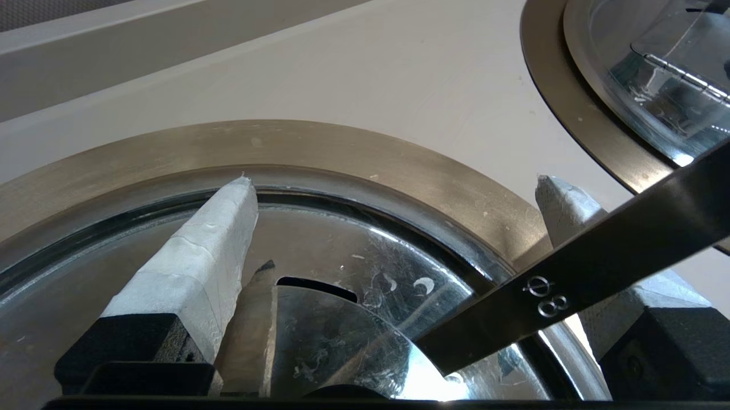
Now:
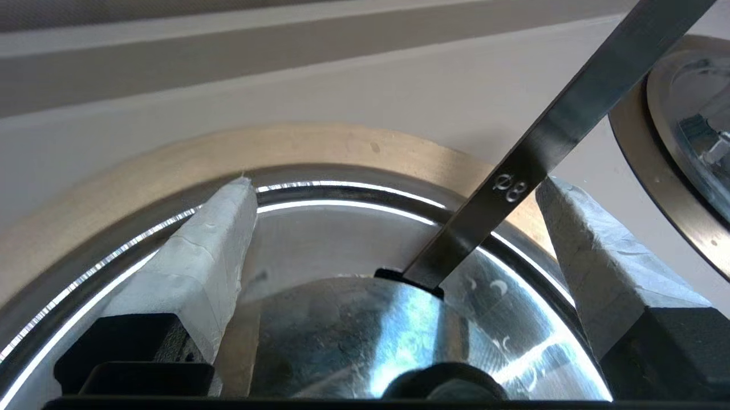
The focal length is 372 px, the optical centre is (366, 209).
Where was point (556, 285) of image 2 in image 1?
[467, 253]
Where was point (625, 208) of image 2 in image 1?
[548, 154]
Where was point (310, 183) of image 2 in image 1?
[179, 189]
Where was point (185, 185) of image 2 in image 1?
[27, 217]
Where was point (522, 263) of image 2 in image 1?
[430, 236]
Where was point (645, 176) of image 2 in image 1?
[568, 117]
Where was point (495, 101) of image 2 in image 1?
[400, 64]
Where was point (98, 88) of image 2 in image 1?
out of view
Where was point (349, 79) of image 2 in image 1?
[235, 66]
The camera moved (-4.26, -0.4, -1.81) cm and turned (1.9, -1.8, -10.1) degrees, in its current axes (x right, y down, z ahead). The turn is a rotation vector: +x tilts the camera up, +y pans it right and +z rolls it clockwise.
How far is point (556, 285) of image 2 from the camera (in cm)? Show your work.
In image 1: (467, 253)
Lens distortion: small
Without the rotation = (467, 253) rotated by (-1.9, 1.8, 10.1) degrees = (470, 284)
Disparity in x = 470 - 556 = -86 px
Pixels from centre = 470 - 366 = 104 px
Depth = (focal length * move right - pixels from centre * move ahead) / disparity = (372 * (-4.26) - 104 * (-1.81)) / (-86) = (-1584.72 - (-188.24)) / (-86) = -1396.48 / (-86) = 16.2 cm
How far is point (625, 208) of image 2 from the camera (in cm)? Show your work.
In image 1: (548, 154)
Lens distortion: small
Without the rotation = (548, 154) rotated by (-1.9, 1.8, 10.1) degrees = (568, 200)
Disparity in x = 568 - 625 = -57 px
Pixels from centre = 568 - 366 = 202 px
Depth = (focal length * move right - pixels from centre * move ahead) / disparity = (372 * (-4.26) - 202 * (-1.81)) / (-57) = (-1584.72 - (-365.62)) / (-57) = -1219.1 / (-57) = 21.4 cm
